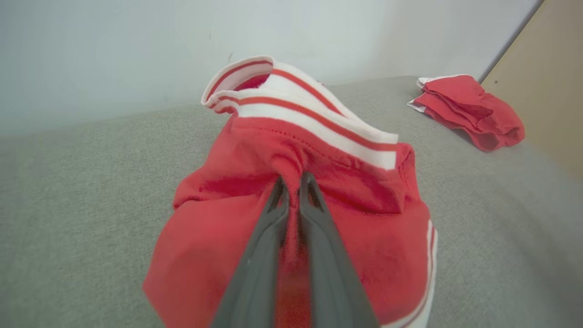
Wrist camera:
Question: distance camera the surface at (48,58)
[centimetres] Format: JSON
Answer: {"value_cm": 28.5}

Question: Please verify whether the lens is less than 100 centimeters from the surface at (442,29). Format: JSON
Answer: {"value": true}

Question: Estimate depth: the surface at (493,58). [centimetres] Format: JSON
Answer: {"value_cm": 97.1}

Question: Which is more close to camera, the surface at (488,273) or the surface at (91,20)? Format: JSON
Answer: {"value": "surface at (488,273)"}

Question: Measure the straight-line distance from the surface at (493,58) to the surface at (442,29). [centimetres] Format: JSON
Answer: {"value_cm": 54.1}

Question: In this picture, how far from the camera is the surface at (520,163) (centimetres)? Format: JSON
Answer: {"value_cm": 33.8}

